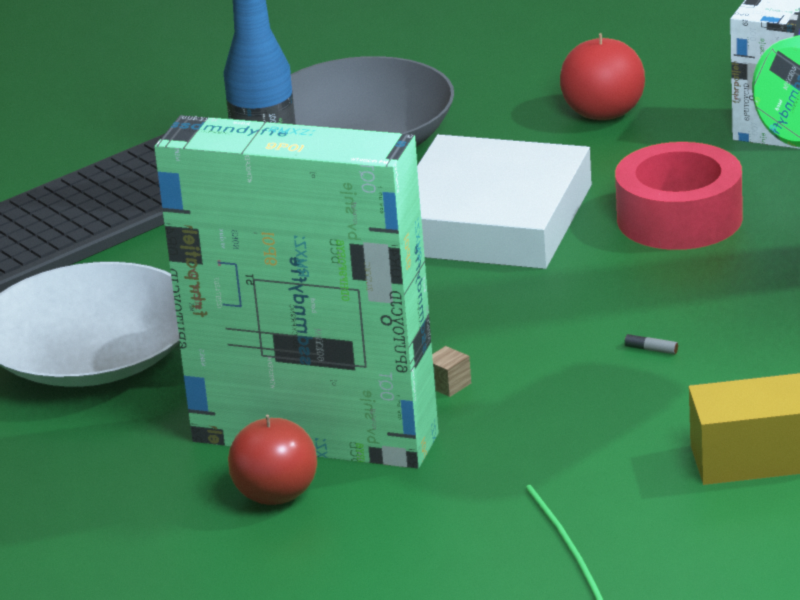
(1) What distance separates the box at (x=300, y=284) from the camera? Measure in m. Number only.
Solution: 2.34
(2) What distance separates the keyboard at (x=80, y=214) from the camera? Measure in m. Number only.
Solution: 2.76
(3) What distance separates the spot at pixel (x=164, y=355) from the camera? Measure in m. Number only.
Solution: 2.52
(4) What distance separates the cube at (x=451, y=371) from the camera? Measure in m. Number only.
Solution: 2.47
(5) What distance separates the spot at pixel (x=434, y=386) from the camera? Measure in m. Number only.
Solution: 2.41
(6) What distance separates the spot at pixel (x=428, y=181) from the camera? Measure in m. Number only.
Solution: 2.72
